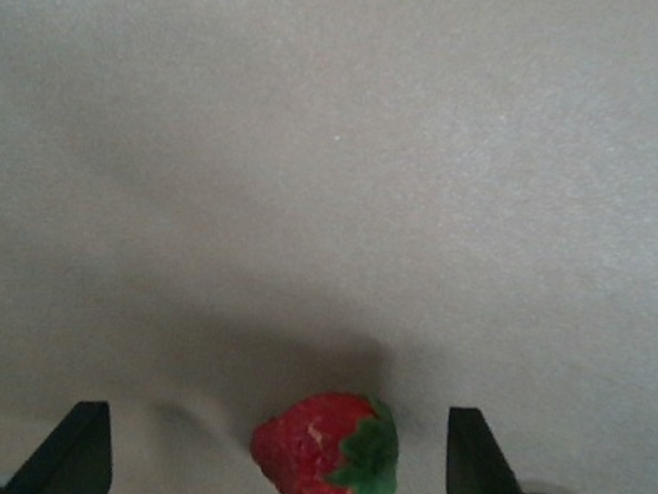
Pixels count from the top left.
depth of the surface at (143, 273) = 161 mm.
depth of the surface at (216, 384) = 167 mm.
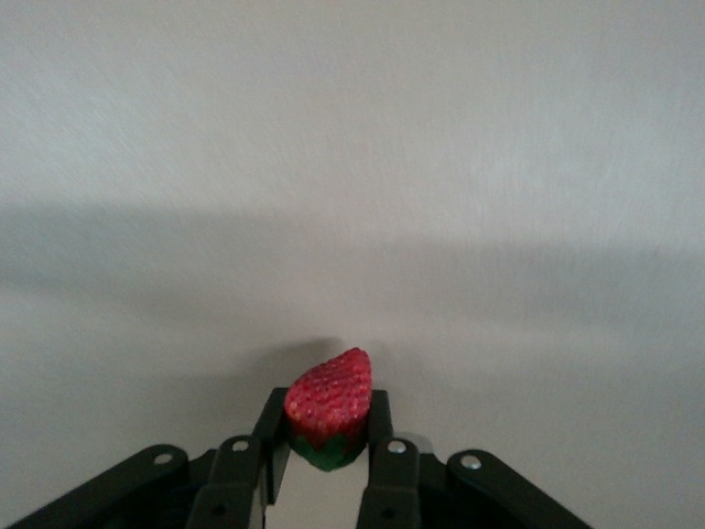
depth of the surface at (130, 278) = 164 mm.
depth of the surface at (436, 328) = 169 mm.
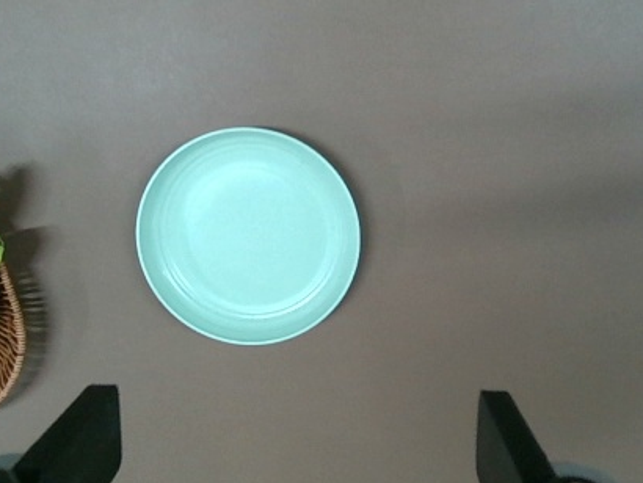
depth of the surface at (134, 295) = 586 mm.
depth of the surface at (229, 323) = 574 mm.
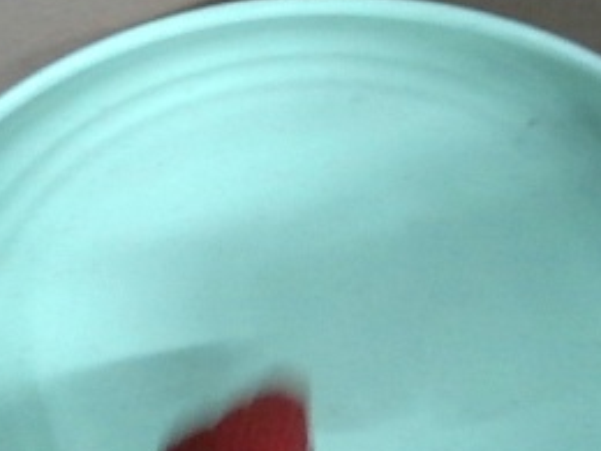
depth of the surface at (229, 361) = 197 mm.
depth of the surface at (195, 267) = 187 mm.
